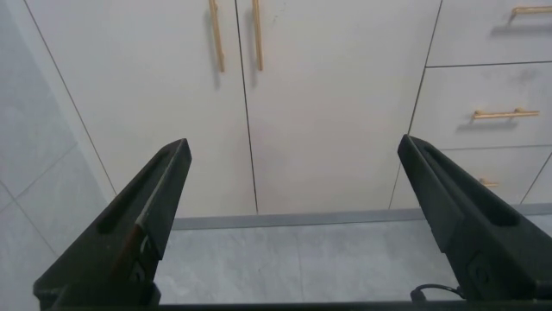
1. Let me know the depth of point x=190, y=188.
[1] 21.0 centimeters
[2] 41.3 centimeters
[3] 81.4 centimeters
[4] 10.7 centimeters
3
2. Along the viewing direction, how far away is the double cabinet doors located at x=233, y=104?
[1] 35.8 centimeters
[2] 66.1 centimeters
2
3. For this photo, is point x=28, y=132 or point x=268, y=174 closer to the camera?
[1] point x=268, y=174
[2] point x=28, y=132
2
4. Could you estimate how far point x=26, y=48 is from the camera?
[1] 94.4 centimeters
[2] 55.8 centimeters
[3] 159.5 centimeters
2
